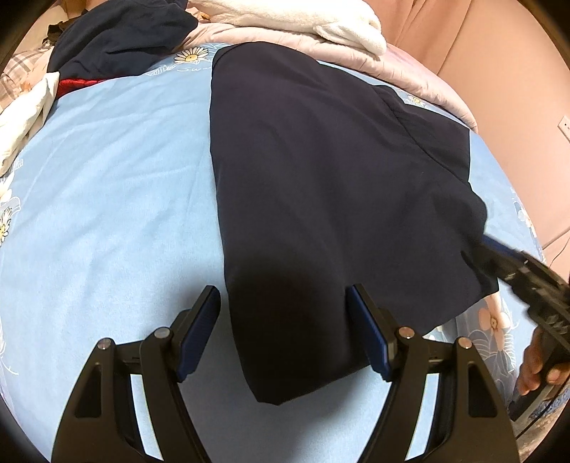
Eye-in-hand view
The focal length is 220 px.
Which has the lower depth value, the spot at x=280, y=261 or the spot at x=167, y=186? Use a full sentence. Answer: Looking at the spot at x=280, y=261 and the spot at x=167, y=186, the camera sits closer to the spot at x=280, y=261.
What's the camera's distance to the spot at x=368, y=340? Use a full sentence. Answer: The spot at x=368, y=340 appears at a camera distance of 7.8 centimeters.
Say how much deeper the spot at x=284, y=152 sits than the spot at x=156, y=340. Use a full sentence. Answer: The spot at x=284, y=152 sits deeper in the scene than the spot at x=156, y=340, by 7.0 centimeters.
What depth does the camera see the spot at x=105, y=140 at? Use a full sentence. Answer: The distance between the camera and the spot at x=105, y=140 comes out to 17.1 centimeters.
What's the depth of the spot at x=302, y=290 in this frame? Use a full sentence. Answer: The distance from the camera to the spot at x=302, y=290 is 9.9 centimeters.
